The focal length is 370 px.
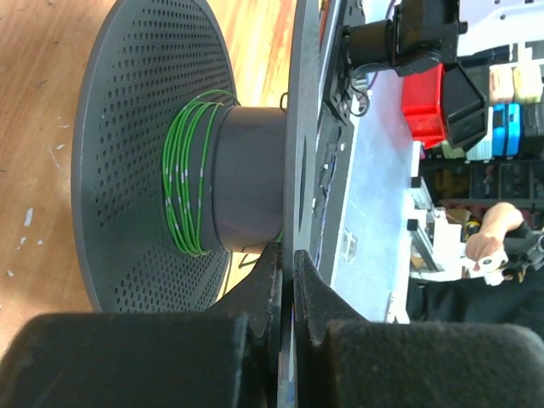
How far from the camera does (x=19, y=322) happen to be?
0.574 ft

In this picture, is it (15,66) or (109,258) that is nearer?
(109,258)

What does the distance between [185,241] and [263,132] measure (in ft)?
0.213

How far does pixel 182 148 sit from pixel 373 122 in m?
0.520

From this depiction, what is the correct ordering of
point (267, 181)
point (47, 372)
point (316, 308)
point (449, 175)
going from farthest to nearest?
point (449, 175) > point (267, 181) > point (316, 308) > point (47, 372)

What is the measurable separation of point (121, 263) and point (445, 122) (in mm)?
798

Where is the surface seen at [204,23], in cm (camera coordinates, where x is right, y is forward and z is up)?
(-3.6, 19.8, 9.7)

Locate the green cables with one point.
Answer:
(187, 183)

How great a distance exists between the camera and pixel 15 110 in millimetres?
173

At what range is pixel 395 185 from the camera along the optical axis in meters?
0.764

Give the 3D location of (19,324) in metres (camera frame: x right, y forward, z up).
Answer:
(-0.118, 0.175, -0.056)

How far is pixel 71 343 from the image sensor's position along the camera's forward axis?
0.033m

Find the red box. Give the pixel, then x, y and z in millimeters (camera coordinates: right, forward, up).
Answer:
(425,106), at (326, 763, 206)

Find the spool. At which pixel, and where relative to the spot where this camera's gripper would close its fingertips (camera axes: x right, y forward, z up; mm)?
(134, 127), offset (-60, -1, 50)

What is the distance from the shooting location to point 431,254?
3.349 feet

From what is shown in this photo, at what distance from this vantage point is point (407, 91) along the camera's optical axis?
790 mm

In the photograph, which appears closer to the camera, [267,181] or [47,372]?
[47,372]

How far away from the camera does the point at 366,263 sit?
23.72 inches

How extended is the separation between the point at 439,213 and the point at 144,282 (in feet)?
3.541

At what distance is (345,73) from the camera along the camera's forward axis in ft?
1.616
